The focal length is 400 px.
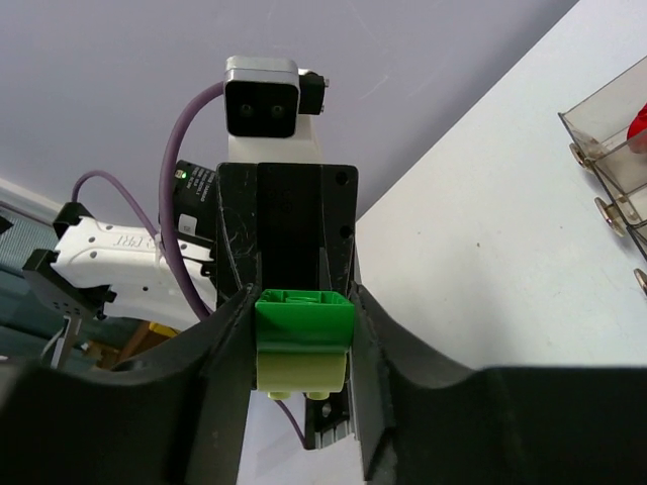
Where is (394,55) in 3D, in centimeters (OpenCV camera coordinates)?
(11.1, -30.3, 61.5)

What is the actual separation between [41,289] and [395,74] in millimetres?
573

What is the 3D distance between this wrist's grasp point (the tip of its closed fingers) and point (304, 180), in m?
0.105

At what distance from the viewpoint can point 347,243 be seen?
0.714ft

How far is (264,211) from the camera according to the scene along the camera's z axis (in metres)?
0.238

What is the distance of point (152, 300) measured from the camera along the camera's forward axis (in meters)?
0.458

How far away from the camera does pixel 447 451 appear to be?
0.147 ft

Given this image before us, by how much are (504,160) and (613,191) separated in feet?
0.650

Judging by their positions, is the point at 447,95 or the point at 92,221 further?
the point at 447,95

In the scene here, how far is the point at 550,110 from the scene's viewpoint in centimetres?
49.6

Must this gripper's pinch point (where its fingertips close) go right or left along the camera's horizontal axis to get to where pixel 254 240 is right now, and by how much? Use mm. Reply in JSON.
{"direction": "left", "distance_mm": 31}

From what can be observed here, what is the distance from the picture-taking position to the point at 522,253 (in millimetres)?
438

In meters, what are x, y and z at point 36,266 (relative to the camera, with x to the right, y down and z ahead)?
(-0.289, 0.018, 0.394)

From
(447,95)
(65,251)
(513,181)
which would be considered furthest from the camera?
(447,95)

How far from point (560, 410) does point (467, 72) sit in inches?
27.74

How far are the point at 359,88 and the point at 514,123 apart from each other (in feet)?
0.814

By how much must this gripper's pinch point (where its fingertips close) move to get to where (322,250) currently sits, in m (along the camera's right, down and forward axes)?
(0.006, -0.016, 0.065)

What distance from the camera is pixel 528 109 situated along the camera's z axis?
0.529m

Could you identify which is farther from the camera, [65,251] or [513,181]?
[513,181]

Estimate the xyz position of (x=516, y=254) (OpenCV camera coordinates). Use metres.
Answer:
(0.216, 0.006, 0.444)

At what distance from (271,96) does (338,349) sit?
0.156 m

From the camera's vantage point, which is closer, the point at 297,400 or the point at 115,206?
the point at 297,400

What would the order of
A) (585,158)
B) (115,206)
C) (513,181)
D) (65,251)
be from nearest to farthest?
(585,158) < (65,251) < (513,181) < (115,206)

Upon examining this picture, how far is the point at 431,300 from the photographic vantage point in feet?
1.713

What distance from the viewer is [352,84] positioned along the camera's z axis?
643 mm

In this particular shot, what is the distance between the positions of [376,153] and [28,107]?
23.37 inches

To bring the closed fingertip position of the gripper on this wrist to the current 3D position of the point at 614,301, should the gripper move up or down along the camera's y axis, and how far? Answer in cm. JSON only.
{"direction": "down", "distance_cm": 2.9}
